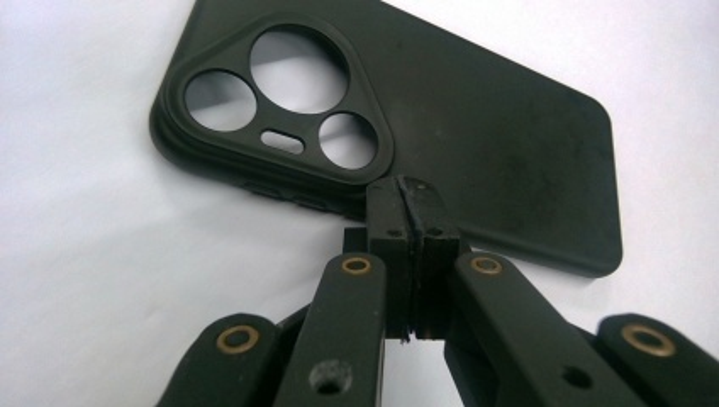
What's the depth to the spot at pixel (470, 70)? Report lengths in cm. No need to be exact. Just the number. 14
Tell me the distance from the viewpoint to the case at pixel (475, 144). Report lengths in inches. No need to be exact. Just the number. 5
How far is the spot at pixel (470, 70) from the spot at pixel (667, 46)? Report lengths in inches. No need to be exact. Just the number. 6
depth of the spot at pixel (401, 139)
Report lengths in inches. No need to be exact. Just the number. 4
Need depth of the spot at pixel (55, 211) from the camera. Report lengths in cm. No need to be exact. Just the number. 9
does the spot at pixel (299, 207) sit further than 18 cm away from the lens No.
